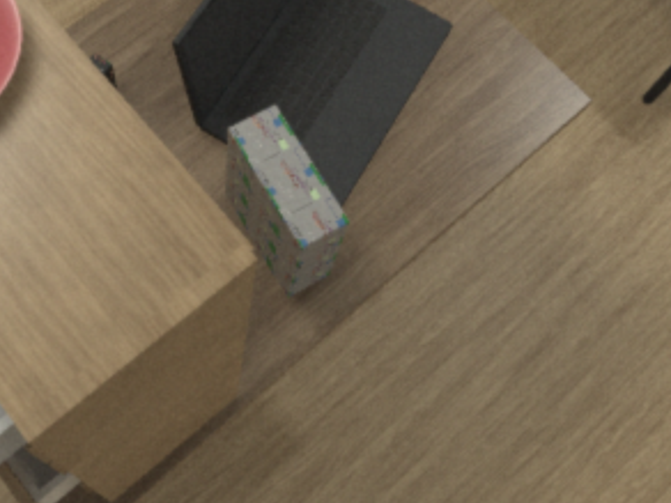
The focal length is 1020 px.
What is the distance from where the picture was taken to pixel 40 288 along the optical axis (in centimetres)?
67.3

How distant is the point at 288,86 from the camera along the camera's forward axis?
1.366 meters

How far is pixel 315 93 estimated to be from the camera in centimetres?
136.8

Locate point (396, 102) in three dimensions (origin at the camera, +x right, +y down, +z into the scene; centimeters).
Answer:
(8.3, -20.3, 137.8)

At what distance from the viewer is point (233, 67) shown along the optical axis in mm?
1337

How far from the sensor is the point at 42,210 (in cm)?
68.9

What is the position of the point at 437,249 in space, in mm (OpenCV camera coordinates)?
(219, -7, 2221)

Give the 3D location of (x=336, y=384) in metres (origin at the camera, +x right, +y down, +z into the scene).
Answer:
(0.001, 0.270, 2.109)

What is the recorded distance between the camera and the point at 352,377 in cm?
211.8

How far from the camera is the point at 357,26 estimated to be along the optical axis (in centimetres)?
140.5

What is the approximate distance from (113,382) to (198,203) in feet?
0.439

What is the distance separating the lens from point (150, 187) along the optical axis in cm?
70.3

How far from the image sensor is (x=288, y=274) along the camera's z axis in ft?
3.989
